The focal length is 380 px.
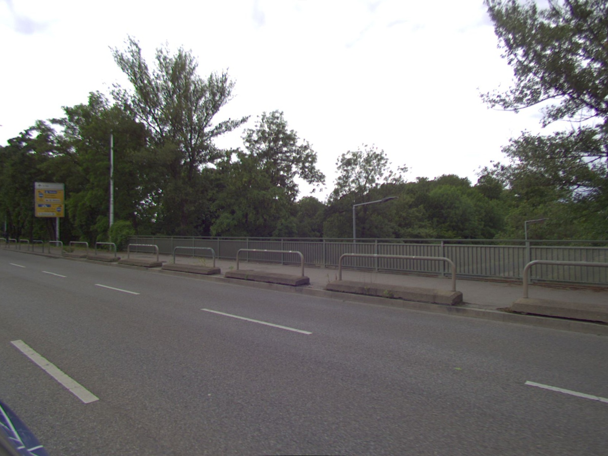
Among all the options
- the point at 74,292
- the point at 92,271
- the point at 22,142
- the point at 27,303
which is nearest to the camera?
the point at 27,303

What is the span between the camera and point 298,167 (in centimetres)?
3479

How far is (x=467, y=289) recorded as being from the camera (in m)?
9.85

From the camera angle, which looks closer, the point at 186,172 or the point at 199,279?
the point at 199,279

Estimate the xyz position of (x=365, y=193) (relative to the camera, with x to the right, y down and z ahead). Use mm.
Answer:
(5625, -3071, 34472)

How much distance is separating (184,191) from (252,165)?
5.90m

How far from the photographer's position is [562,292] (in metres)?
8.96

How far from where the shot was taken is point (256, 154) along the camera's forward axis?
3632cm

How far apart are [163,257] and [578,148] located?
884 inches

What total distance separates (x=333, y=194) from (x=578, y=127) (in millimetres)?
28118

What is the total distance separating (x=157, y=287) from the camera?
11857 mm

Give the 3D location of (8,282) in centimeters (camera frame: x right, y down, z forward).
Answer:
(-1017, 183, 1307)

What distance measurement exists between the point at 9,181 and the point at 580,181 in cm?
4509

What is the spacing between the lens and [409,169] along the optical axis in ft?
131

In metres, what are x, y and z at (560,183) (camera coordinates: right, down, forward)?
(9.27, -1.56, 13.65)

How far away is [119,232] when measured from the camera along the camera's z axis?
2905 cm

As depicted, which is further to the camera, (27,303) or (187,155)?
(187,155)

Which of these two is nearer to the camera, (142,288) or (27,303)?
(27,303)

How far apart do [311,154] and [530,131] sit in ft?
92.7

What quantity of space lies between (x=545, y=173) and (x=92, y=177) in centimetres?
3374

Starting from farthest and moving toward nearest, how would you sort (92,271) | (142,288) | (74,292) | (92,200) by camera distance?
(92,200) > (92,271) > (142,288) > (74,292)

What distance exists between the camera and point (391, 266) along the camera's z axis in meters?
13.7

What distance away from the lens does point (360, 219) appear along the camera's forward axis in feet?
121
